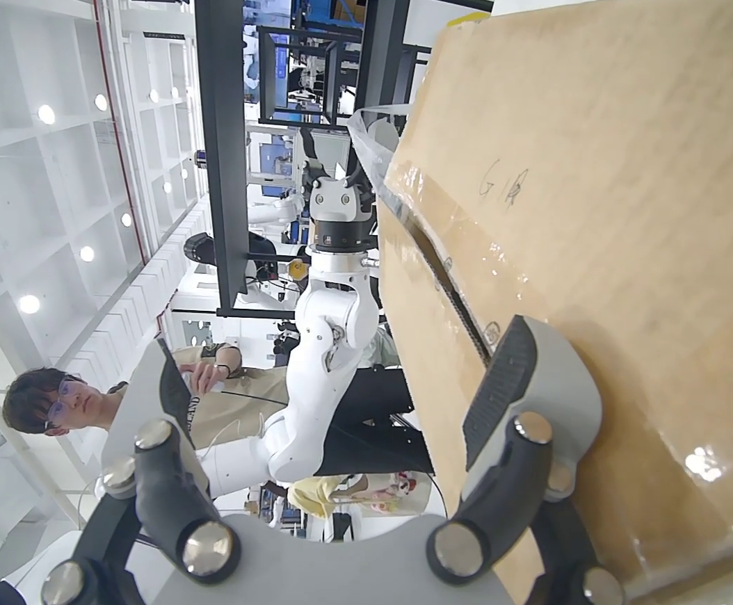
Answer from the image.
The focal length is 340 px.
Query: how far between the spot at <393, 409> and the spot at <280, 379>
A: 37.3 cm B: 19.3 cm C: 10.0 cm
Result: A: 37.3 cm
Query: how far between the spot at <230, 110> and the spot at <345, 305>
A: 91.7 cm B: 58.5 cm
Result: B: 58.5 cm
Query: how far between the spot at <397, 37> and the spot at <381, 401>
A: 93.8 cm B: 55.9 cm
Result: A: 93.8 cm
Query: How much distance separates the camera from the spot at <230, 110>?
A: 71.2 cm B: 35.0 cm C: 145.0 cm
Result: A: 71.2 cm
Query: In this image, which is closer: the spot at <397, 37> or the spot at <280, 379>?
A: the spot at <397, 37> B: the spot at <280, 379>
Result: A: the spot at <397, 37>
